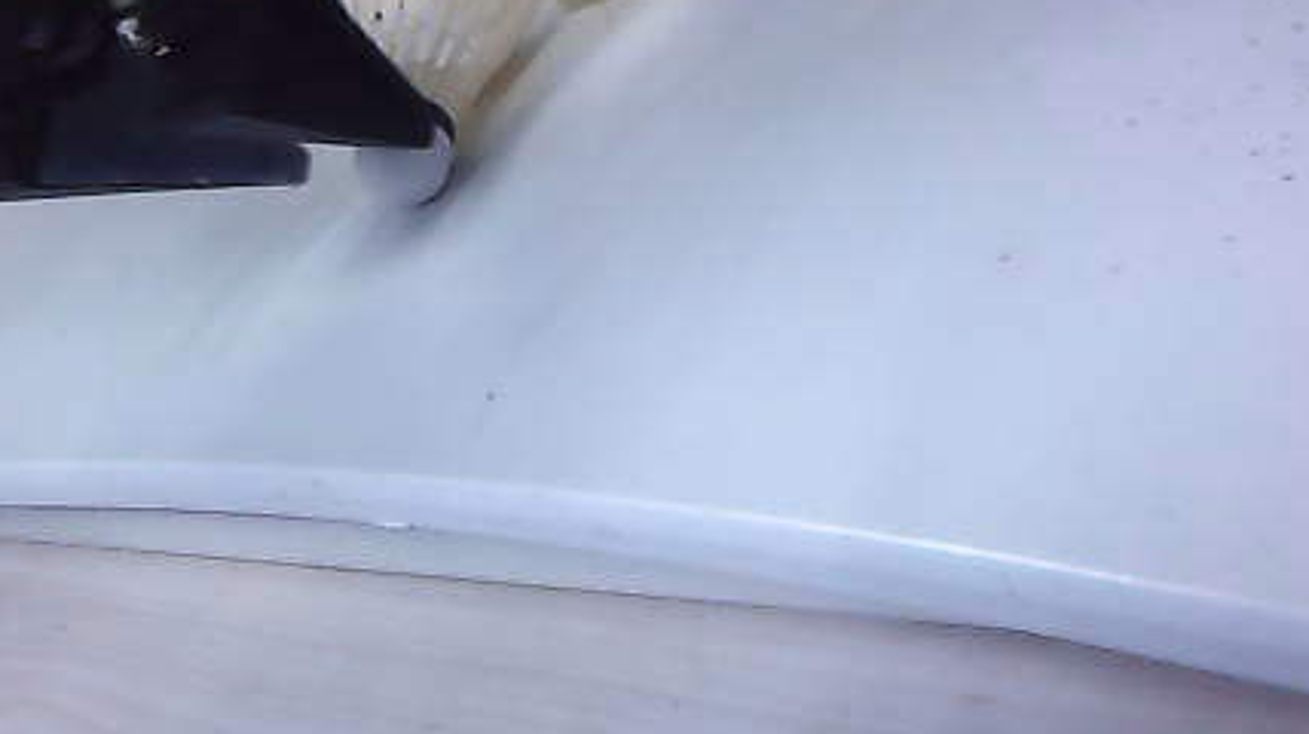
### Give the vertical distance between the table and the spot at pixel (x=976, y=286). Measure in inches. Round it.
0

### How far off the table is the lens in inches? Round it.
6

